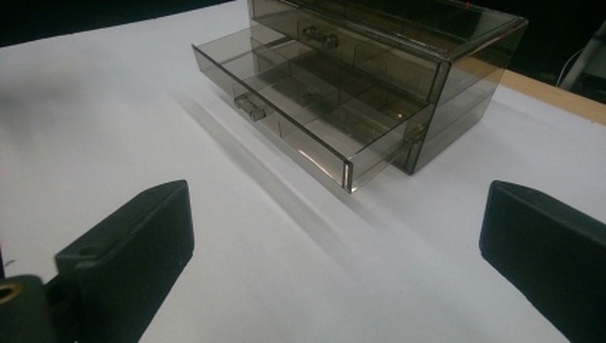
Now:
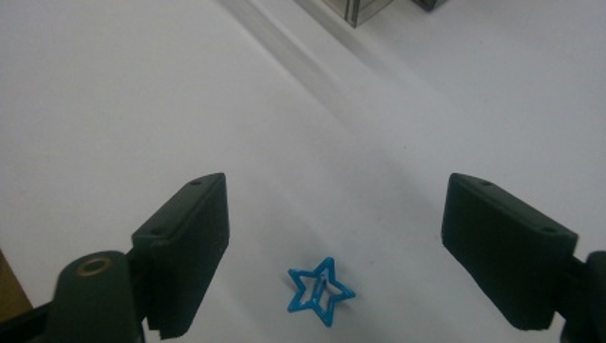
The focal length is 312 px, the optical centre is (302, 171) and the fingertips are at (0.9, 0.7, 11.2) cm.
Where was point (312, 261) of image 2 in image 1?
out of view
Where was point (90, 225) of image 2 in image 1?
out of view
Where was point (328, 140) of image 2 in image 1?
[332, 286]
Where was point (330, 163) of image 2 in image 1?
[335, 308]
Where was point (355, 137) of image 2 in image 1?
[356, 283]
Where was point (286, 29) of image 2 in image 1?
[297, 192]
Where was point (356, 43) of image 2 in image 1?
[354, 202]
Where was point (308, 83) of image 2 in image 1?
[314, 235]
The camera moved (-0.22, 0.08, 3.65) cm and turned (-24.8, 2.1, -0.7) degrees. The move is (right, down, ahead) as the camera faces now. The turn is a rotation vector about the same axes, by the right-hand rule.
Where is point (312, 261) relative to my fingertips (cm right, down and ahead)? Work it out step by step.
In image 1: out of view, so can't triangulate
Depth ~ 15.3 cm
Right of the camera = (x - centre x) * depth / focal length = (312 - 302) * 15.3 / 312 = 0.5 cm
Down from the camera = (y - centre y) * depth / focal length = (261 - 171) * 15.3 / 312 = 4.4 cm
From the fingertips = (right, down, depth) - fingertips = (0.5, 4.4, 15.3) - (0.9, 0.7, 11.2) = (-0.4, 3.7, 4.1) cm
Between the fingers? no
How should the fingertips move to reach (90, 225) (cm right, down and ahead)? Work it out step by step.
In image 1: out of view, so can't triangulate
Depth ~ 15.3 cm
Right of the camera = (x - centre x) * depth / focal length = (90 - 302) * 15.3 / 312 = -10.4 cm
Down from the camera = (y - centre y) * depth / focal length = (225 - 171) * 15.3 / 312 = 2.6 cm
From the fingertips = (right, down, depth) - fingertips = (-10.4, 2.6, 15.3) - (0.9, 0.7, 11.2) = (-11.3, 1.9, 4.1) cm
Between the fingers? no
